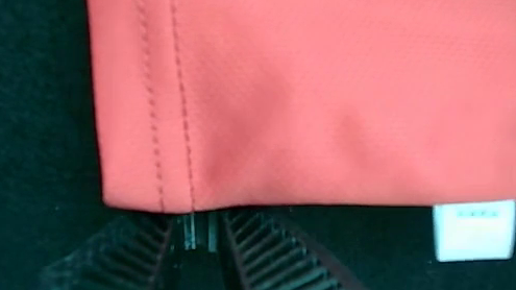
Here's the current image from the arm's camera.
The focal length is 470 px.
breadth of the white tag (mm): 21
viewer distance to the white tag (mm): 123
